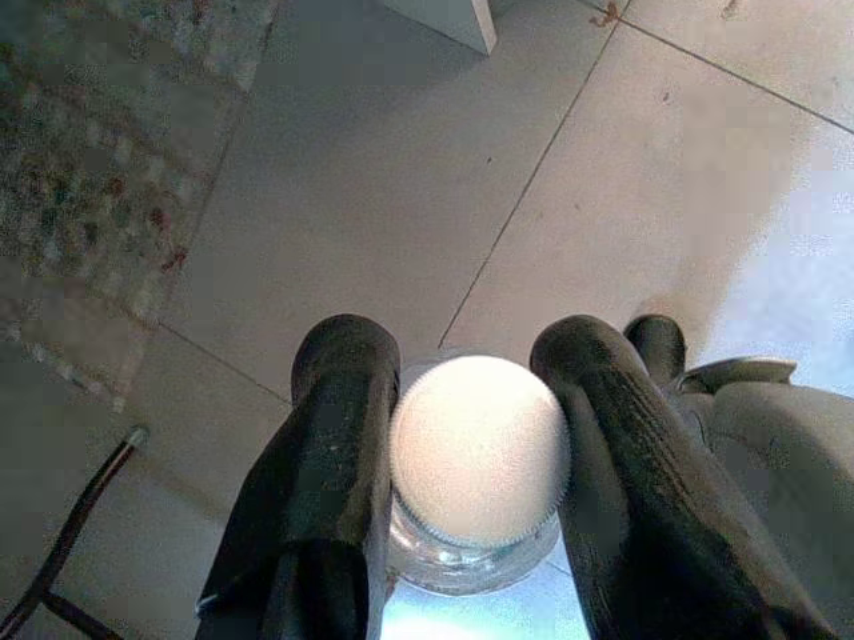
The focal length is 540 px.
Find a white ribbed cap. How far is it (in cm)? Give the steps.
Pixel: (478, 427)
Endpoints: (479, 356), (479, 546)
Size in the image = 546 - 356 = 190 px
True size ≈ 2.8 cm
Distance = focal length * true size / size in the image = 540 * 2.8 / 190 = 8.0 cm
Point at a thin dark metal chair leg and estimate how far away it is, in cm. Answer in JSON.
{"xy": [40, 587], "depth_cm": 71.4}
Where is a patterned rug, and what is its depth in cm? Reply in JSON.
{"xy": [123, 92], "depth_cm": 70.9}
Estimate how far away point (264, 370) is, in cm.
73.8
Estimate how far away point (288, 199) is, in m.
0.689
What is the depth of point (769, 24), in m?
0.552
